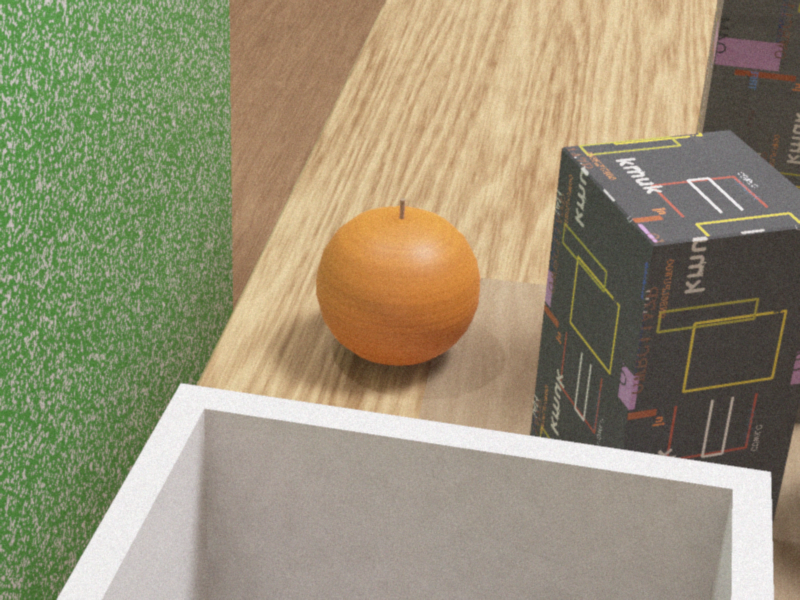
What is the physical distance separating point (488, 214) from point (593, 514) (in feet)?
1.368

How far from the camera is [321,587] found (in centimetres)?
54.6

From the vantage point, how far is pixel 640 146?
56.3 cm

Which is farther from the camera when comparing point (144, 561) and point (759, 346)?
point (759, 346)

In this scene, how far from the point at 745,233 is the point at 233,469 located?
0.625 feet

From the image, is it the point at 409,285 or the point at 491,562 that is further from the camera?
the point at 409,285

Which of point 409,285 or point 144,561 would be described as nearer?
point 144,561

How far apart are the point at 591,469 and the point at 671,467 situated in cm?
2.6

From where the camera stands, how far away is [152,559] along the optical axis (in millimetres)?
479

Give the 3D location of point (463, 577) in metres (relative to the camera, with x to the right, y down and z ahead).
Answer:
(0.022, 0.096, 0.531)

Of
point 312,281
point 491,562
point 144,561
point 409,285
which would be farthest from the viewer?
point 312,281

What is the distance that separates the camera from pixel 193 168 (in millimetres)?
1666

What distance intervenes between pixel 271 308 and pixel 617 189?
0.310 meters

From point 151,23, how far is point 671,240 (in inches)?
40.51

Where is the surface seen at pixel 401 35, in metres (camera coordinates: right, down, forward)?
(0.001, -0.198, 1.147)

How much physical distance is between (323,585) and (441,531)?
5.2 cm

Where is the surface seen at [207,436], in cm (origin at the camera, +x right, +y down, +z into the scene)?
(-6.5, 4.6, 52.2)

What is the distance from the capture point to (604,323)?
21.38 inches

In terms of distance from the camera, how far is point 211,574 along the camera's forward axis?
55.3 centimetres

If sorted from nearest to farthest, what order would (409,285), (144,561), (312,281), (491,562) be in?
(144,561), (491,562), (409,285), (312,281)

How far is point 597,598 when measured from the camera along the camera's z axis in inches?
20.64

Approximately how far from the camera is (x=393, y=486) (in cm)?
51.7

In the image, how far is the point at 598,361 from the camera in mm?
552
